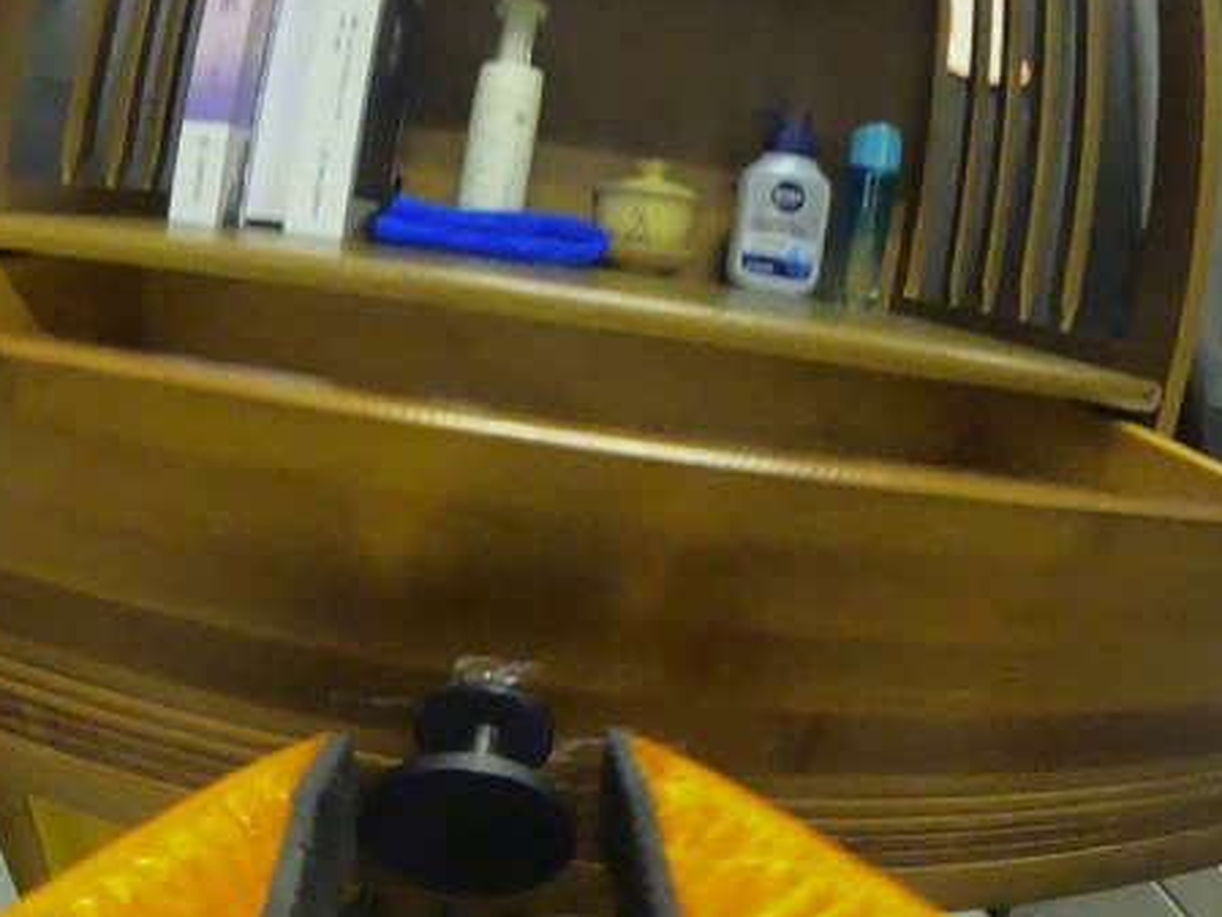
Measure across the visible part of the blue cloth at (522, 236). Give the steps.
Real size ≈ 13.6 cm
Endpoints: (370, 219), (608, 247)
Size in pixels = sqrt((608 - 370)^2 + (247 - 219)^2) = 240 px
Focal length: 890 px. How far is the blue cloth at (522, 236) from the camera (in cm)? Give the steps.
Distance = focal length * real size / size in pixels = 890 * 13.6 / 240 = 50.4 cm
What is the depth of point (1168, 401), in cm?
31.2
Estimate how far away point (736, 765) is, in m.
0.165
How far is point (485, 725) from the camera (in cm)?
15.1
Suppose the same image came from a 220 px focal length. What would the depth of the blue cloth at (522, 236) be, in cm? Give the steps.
Distance = focal length * real size / size in pixels = 220 * 13.6 / 240 = 12.5 cm
